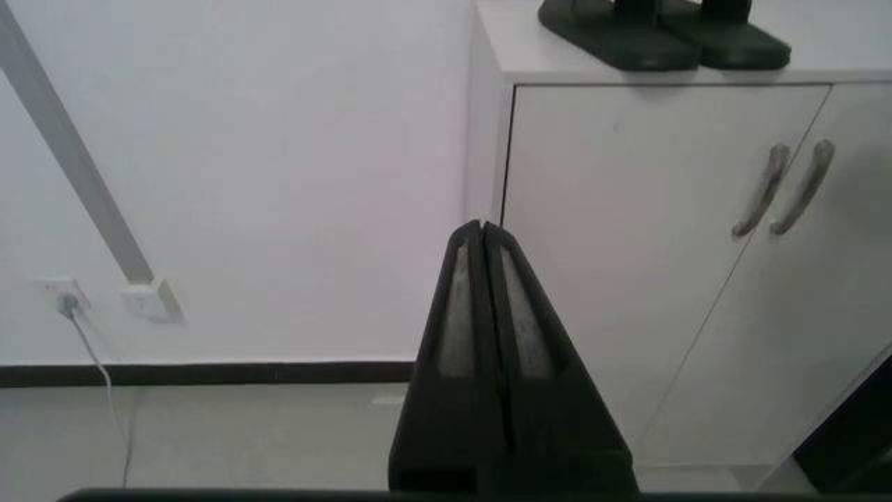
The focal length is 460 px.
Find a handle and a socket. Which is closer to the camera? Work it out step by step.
Handle: at (825, 148), depth ≈ 34.1 cm
Socket: at (53, 286), depth ≈ 72.5 cm
Depths: 34.1 < 72.5
Answer: handle
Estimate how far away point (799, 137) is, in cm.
34.1
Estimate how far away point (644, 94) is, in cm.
31.1
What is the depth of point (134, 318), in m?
0.775
